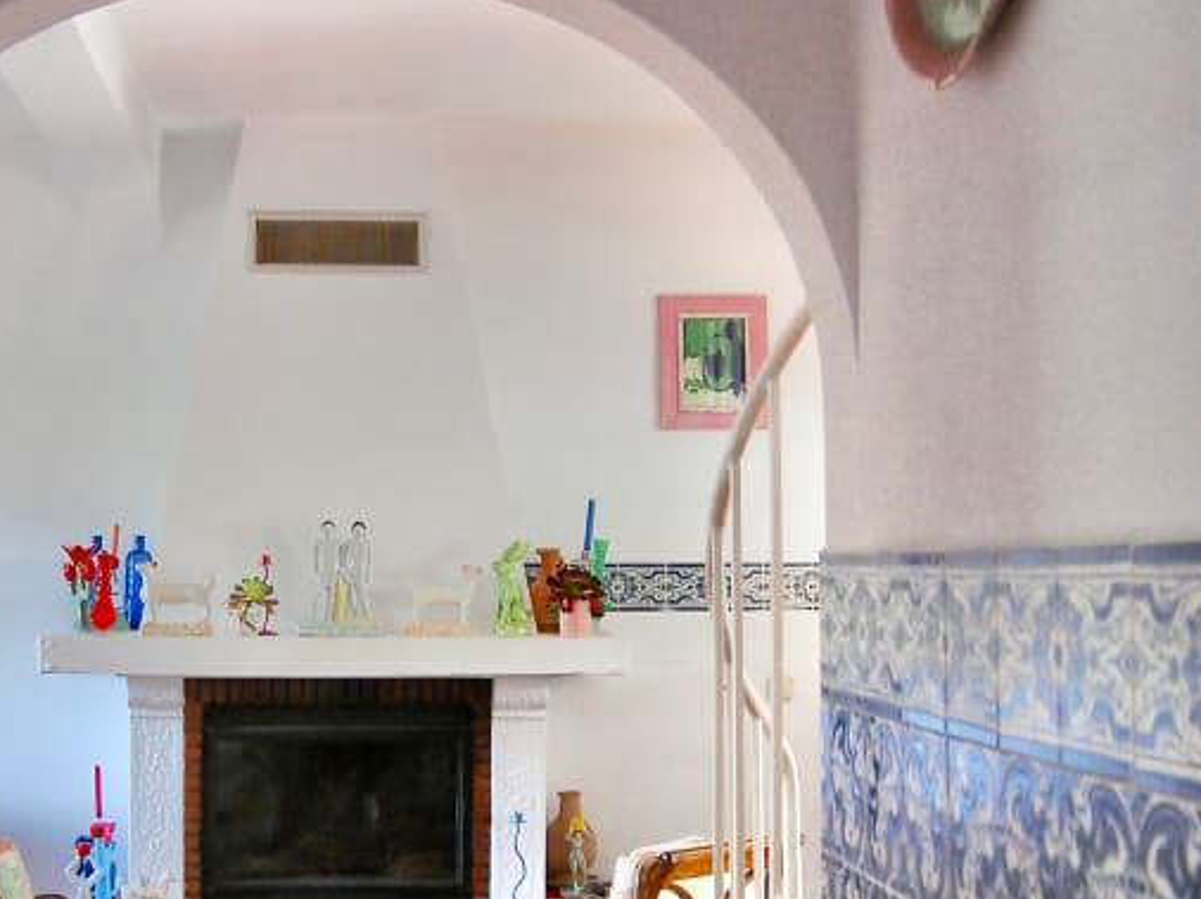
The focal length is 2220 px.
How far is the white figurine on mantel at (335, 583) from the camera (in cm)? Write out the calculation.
Edge pixels: (332, 518), (329, 634)
True size ≈ 39.2 cm
Size in pixels = sqrt((332 - 329)^2 + (634 - 518)^2) = 116 px
Distance = focal length * true size / size in pixels = 2220 * 39.2 / 116 = 750.2 cm
